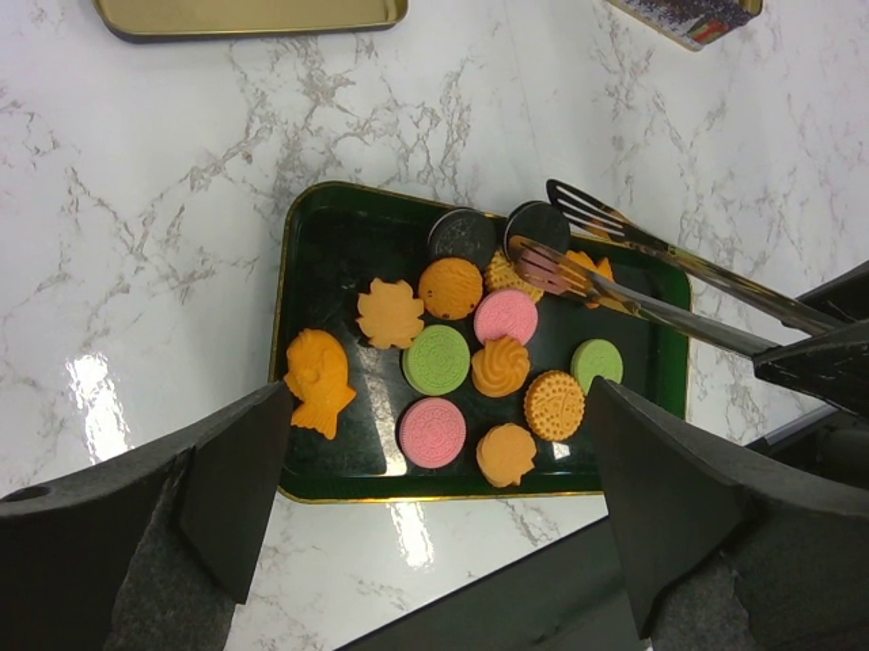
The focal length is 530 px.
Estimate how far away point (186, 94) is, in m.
0.292
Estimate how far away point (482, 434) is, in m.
0.360
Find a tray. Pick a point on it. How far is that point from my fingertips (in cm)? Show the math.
Where the fingertips would meet: pixel (436, 393), depth ≈ 14.9 cm
Tray: pixel (140, 21), depth ≈ 28.0 cm
Forward = object depth − fingertip depth = 28.0 − 14.9 = 13.1 cm
Right of the fingertips ≈ -15.9 cm
Down from the fingertips ≈ -18.2 cm
Straight-line distance = √(forward² + right² + down²) = √(13.1² + (-15.9)² + (-18.2)²) = 27.5 cm
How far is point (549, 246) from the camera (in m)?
0.346
